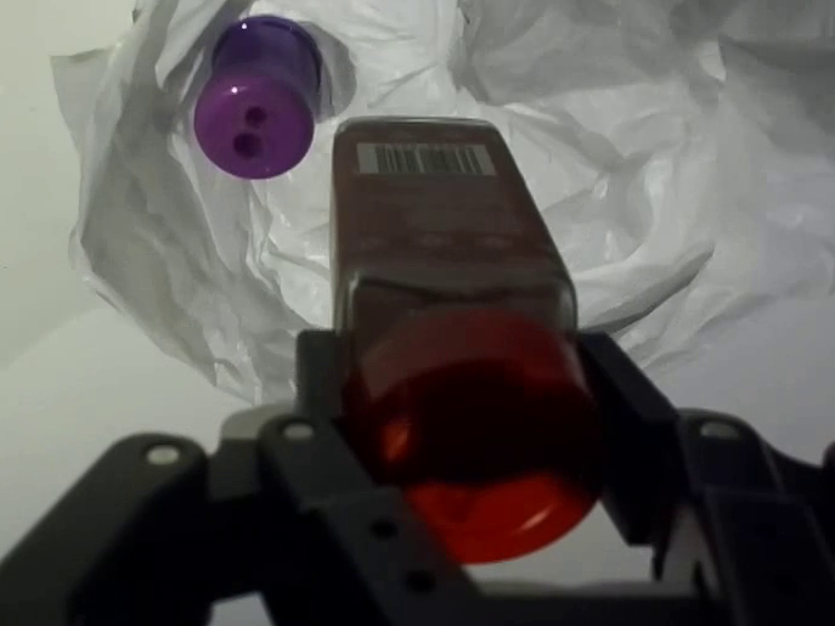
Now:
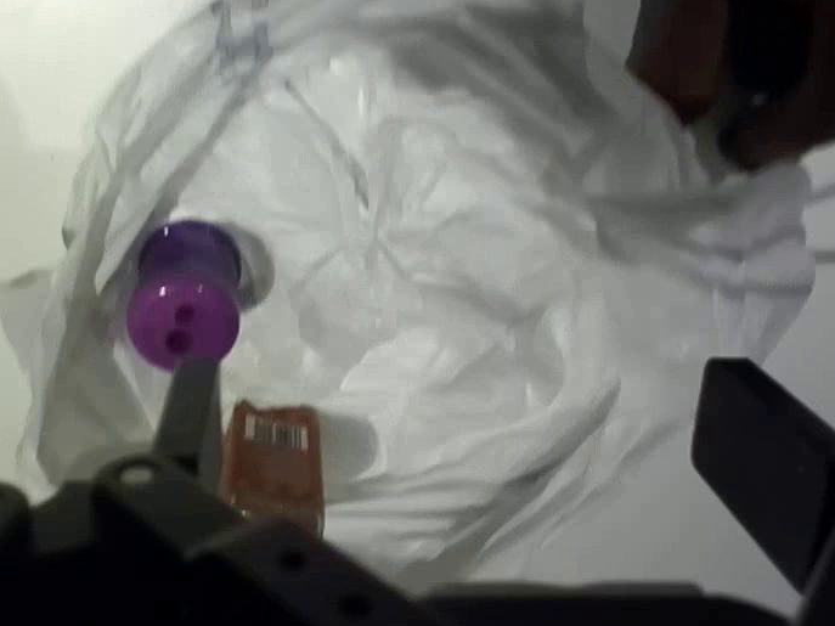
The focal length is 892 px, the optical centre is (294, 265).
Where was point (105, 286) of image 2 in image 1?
[168, 75]
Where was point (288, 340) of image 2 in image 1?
hidden
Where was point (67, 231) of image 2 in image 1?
[136, 11]
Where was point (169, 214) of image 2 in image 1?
[248, 7]
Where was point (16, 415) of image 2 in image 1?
[73, 201]
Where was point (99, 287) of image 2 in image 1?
[160, 76]
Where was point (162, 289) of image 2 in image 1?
[234, 88]
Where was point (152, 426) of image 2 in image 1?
[209, 230]
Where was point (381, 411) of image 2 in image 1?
hidden
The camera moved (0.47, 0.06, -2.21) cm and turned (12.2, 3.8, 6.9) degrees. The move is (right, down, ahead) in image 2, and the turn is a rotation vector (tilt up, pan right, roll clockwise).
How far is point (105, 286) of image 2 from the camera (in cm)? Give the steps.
Match in image 1: (168, 75)
Lens distortion: small
Corrected for the turn = (168, 75) rotated by (-12.2, -3.8, -6.9) degrees = (100, 286)
Parallax in x = 100 - 105 = -5 px, too small to triangulate
Depth by eye ≈ 35.0 cm
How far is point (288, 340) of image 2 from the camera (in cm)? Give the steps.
Match in image 1: hidden, so can't triangulate
Depth by eye ≈ 41.5 cm
